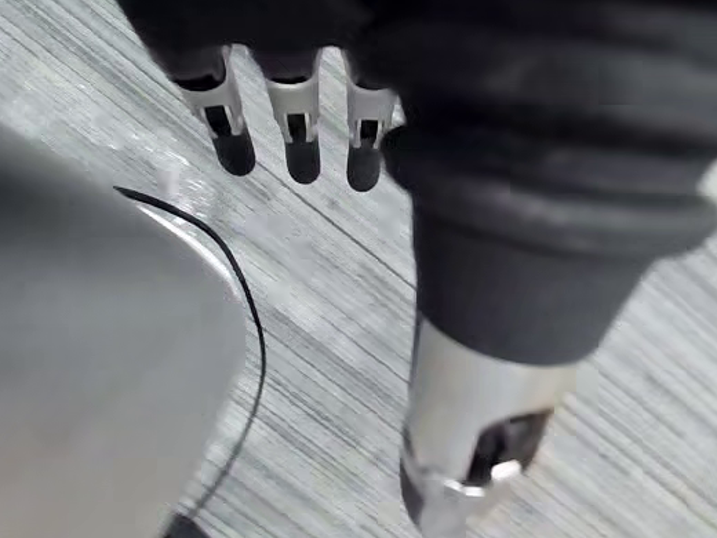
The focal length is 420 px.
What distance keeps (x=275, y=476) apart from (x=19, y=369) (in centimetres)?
44.9

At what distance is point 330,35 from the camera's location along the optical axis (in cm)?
6.4

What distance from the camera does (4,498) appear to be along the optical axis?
0.127m

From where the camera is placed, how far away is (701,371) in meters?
0.684

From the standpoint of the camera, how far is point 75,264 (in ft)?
0.549

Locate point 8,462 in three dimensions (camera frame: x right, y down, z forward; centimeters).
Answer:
(-11.0, 6.1, 12.7)

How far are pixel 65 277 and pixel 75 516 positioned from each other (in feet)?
0.306

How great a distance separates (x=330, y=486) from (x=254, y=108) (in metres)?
0.514

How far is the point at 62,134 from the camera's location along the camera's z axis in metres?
0.513

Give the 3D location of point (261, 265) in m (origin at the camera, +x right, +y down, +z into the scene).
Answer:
(-0.130, -0.004, 0.550)

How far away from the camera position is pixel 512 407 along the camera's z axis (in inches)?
2.92

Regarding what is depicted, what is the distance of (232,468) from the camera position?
1.674 feet

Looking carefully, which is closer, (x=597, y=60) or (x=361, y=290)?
(x=597, y=60)

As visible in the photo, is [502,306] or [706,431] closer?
[502,306]

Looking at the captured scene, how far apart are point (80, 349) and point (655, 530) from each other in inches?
31.66

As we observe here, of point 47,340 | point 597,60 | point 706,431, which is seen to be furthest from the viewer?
point 706,431

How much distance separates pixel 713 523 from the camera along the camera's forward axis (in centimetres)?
65.1

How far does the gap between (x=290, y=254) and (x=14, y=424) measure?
437 mm

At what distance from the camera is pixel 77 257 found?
171 mm

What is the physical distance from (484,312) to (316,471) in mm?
536

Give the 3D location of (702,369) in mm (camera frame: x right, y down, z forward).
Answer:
(549, 160, 685)

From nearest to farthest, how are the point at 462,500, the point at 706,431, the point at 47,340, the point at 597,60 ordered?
1. the point at 597,60
2. the point at 462,500
3. the point at 47,340
4. the point at 706,431

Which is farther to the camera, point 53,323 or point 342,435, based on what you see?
point 342,435
